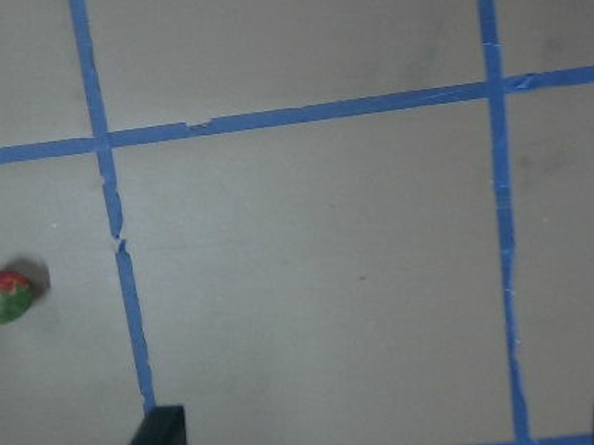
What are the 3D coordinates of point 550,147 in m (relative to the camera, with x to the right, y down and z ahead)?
(0.153, -0.045, 0.395)

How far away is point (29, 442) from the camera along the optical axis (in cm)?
47.8

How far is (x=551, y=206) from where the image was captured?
15.89 inches

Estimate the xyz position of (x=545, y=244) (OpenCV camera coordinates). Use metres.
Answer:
(0.154, 0.014, 0.410)

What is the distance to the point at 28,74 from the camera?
0.42 metres

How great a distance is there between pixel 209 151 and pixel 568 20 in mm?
229

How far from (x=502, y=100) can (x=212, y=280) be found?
0.699 feet

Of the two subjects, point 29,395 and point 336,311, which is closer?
point 336,311

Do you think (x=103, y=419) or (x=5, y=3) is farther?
(x=103, y=419)

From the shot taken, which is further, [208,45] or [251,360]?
[251,360]

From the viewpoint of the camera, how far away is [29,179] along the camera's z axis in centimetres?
43.2

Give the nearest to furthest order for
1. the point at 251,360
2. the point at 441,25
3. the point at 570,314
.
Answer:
the point at 441,25
the point at 570,314
the point at 251,360

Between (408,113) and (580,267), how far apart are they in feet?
0.47

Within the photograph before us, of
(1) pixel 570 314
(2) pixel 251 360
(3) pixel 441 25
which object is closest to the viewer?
(3) pixel 441 25

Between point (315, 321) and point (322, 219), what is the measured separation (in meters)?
0.07

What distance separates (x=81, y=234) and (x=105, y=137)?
0.214 feet

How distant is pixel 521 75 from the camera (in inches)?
15.22

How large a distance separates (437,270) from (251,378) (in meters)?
0.14

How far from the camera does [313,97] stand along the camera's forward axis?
1.319 ft

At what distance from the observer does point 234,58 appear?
0.40m

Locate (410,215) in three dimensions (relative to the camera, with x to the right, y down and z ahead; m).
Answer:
(0.070, -0.004, 0.414)

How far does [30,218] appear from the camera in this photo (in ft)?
1.44

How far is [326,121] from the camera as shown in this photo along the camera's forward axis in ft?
1.33
